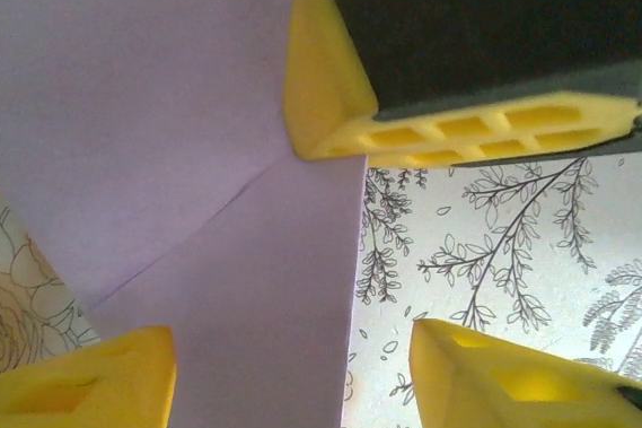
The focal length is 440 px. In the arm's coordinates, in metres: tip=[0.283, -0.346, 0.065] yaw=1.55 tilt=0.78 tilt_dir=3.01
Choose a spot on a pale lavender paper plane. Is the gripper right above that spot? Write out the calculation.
Pale lavender paper plane: pixel (143, 137)
Going straight down, the gripper lands at: (289, 343)
Gap right in the picture ≈ -0.035 m
Gap up in the picture ≈ 0.047 m
Picture right, in the arm's axes = (cos(yaw), sin(yaw)) = (cos(1.55), sin(1.55)) = (0.021, 1.000)
Picture up, in the arm's axes = (-sin(yaw), cos(yaw)) = (-1.000, 0.021)
Move = gap right × picture right + gap up × picture up = -0.035 × (0.021, 1.000) + 0.047 × (-1.000, 0.021) = (-0.048, -0.034) m
Target = tip + move = (0.283, -0.346) + (-0.048, -0.034) = (0.235, -0.380) m
Distance to move = √((-0.048)² + (-0.034)²) = 0.059 m
Lined up (within 0.02 m)? 0.059 ≥ 0.02, so no
